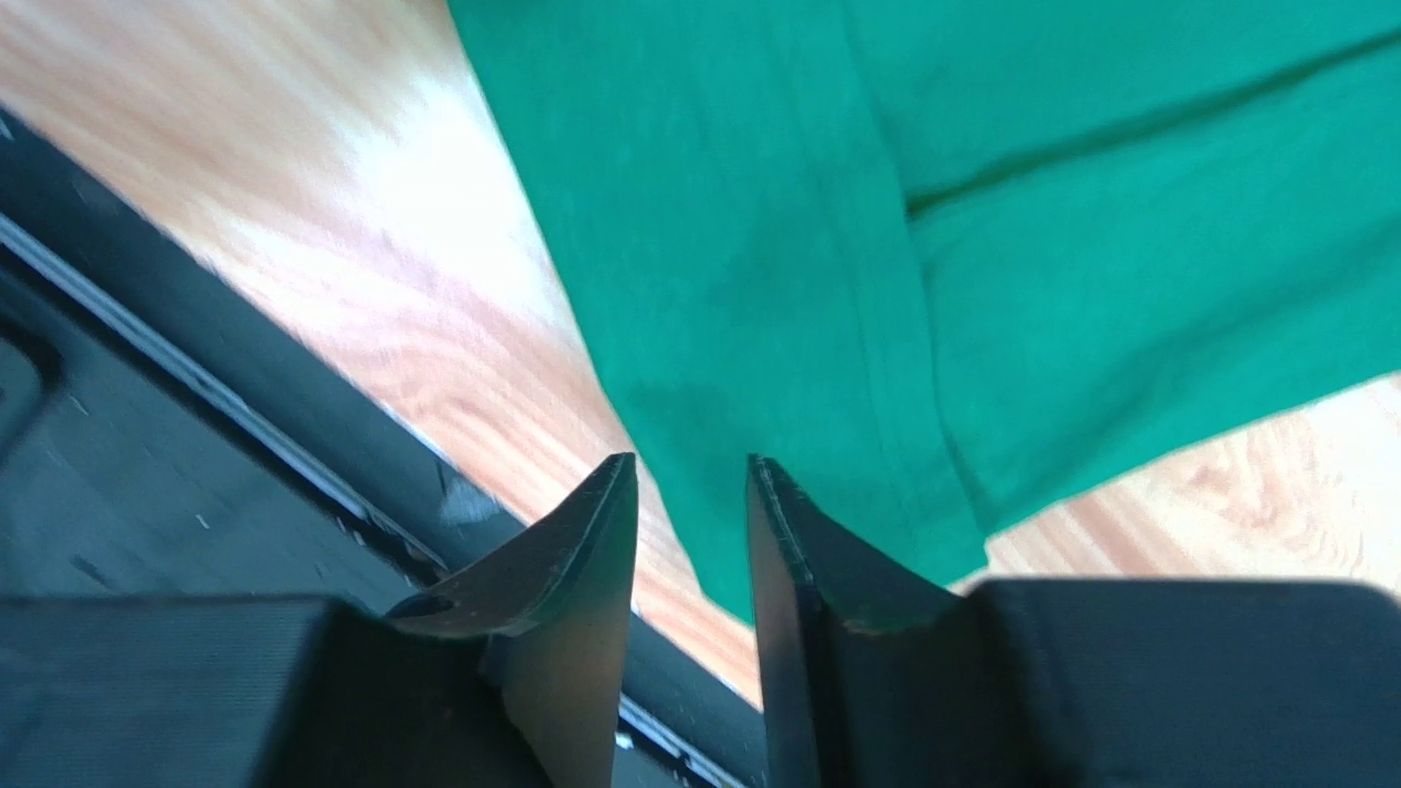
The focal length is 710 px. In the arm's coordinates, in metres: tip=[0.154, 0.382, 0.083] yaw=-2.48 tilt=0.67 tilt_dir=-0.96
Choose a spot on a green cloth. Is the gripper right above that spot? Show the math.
Green cloth: at (975, 239)
Spot straight below the gripper: (683, 402)
Gap right in the image ~ 0.086 m
Gap up in the image ~ 0.048 m
Image right, in the arm's axes = (cos(yaw), sin(yaw)) = (cos(-2.48), sin(-2.48)) = (-0.789, -0.614)
Image up, in the arm's axes = (-sin(yaw), cos(yaw)) = (0.614, -0.789)
Move = gap right * image right + gap up * image up = 0.086 * (-0.789, -0.614) + 0.048 * (0.614, -0.789) = (-0.038, -0.091) m
Target = tip + move = (0.154, 0.382) + (-0.038, -0.091) = (0.116, 0.291) m
Length of the move = sqrt((-0.038)**2 + (-0.091)**2) = 0.099 m
Lined up (within 0.02 m)? 0.099 >= 0.02, so no
